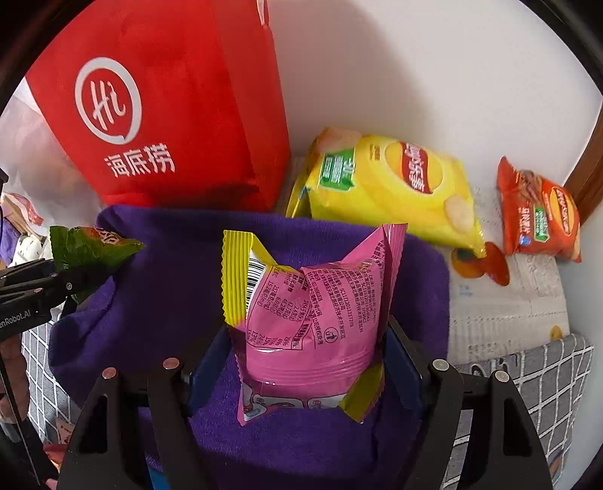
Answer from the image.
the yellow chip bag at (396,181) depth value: 18 cm
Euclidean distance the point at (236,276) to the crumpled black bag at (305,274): crumpled black bag not found
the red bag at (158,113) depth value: 11 cm
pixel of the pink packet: (317,302)
